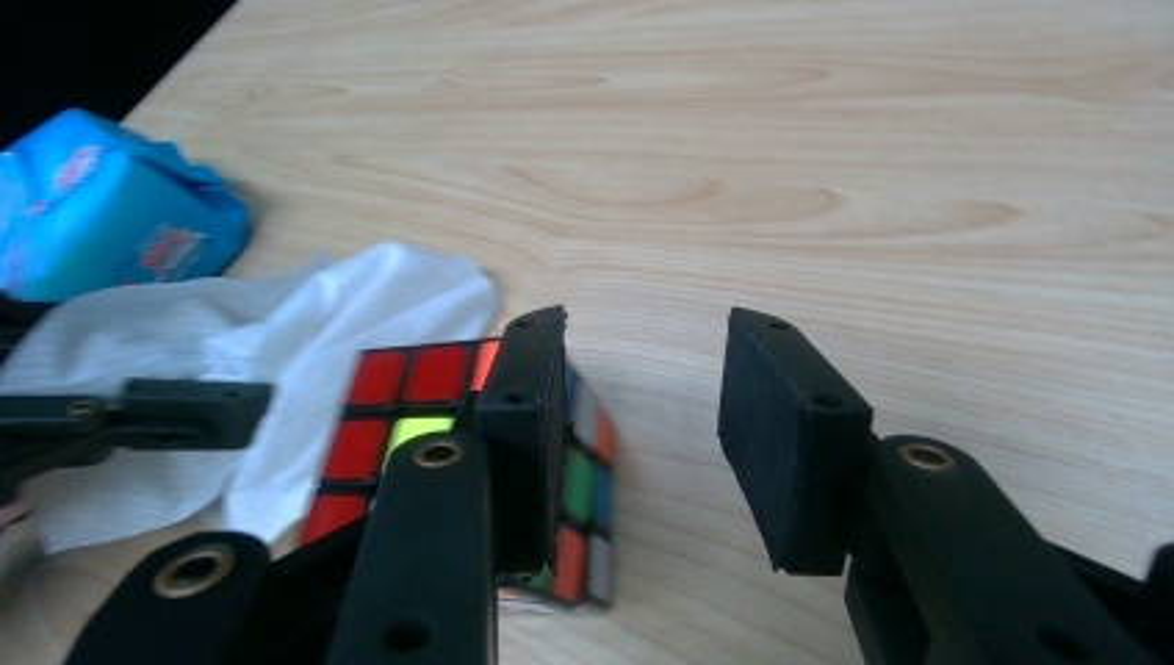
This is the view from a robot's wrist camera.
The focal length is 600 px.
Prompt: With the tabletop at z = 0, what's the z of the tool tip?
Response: 6.6 centimeters

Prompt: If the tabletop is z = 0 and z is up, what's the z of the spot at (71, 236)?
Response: 5.8 centimeters

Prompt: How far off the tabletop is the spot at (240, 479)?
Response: 1.7 centimeters

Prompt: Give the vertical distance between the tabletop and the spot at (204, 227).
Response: 2.3 centimeters

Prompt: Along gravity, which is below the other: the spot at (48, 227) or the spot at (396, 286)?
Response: the spot at (396, 286)

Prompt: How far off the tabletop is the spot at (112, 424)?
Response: 6.1 centimeters

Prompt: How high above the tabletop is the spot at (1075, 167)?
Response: 0.0 centimeters

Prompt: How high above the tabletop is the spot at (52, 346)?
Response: 7.6 centimeters

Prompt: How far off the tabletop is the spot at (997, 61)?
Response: 0.0 centimeters

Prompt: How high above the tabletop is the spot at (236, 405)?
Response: 4.7 centimeters

